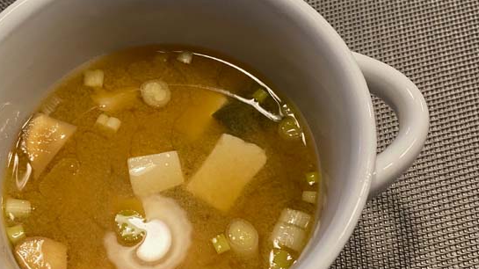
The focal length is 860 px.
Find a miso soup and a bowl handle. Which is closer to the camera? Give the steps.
Miso soup: at (160, 188), depth ≈ 26.8 cm
Bowl handle: at (406, 119), depth ≈ 22.9 cm
Depths: 22.9 < 26.8
Closer: bowl handle
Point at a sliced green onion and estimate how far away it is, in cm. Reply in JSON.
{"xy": [288, 236], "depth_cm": 25.9}
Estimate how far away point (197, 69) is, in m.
0.285
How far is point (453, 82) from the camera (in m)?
0.306
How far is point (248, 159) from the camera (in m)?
0.270
